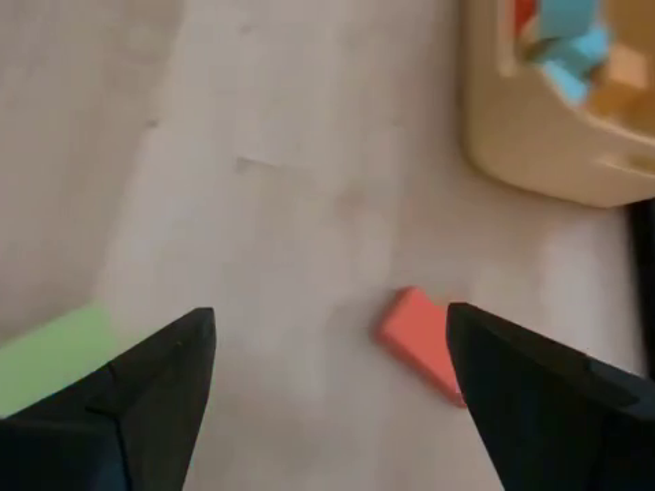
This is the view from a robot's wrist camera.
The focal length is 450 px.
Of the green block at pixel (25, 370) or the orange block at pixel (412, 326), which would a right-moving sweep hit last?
the orange block

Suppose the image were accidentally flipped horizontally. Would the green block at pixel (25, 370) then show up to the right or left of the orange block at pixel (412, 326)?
right

